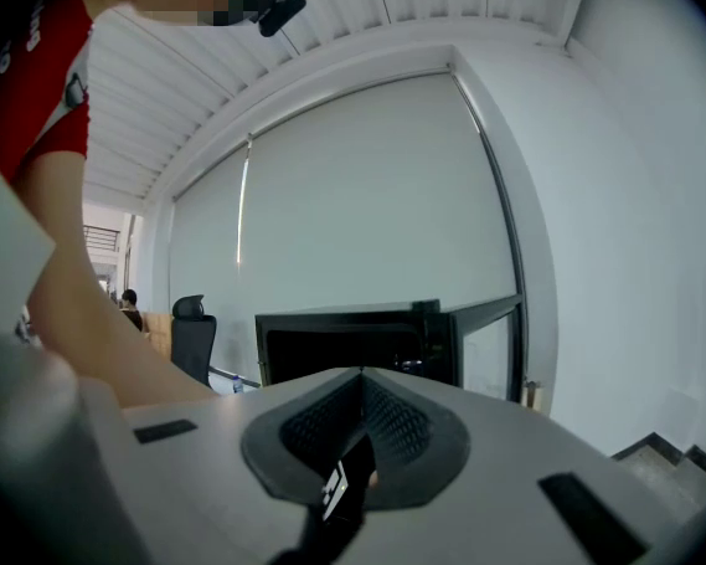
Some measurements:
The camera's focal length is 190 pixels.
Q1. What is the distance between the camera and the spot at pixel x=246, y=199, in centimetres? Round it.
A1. about 134 cm

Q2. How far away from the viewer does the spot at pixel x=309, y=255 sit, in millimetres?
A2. about 1086 mm

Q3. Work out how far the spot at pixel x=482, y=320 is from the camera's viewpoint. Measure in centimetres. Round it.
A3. about 25 cm

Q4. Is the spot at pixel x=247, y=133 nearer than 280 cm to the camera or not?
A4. yep

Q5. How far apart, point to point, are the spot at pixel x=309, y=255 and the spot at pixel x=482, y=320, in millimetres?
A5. about 976 mm

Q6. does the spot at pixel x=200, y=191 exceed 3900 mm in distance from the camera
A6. nope

